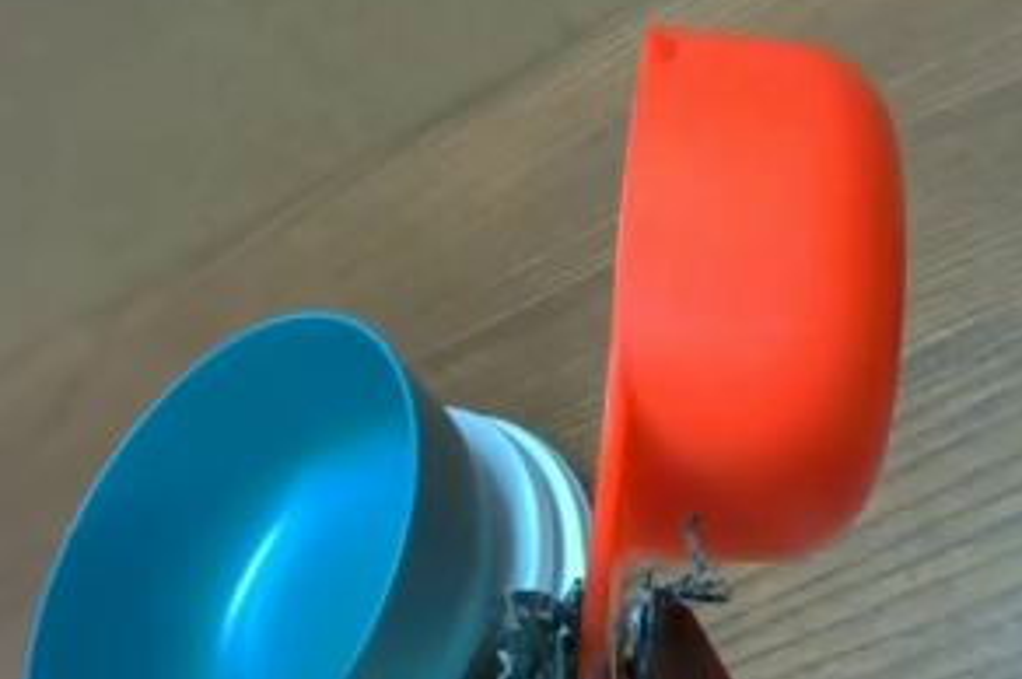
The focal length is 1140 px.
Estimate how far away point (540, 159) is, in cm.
54.7
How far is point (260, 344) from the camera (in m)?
0.40
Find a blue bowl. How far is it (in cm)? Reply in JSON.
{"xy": [267, 589], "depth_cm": 41.9}
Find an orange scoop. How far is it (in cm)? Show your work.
Pixel: (757, 267)
Edges: (610, 359), (893, 385)
Span in the image = sqrt((893 - 610)**2 + (385 - 359)**2) = 284 px
Actual span ~ 2.4 cm
Depth = focal length * actual span / span in the image = 1140 * 2.4 / 284 = 9.6 cm
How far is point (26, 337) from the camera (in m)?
0.73
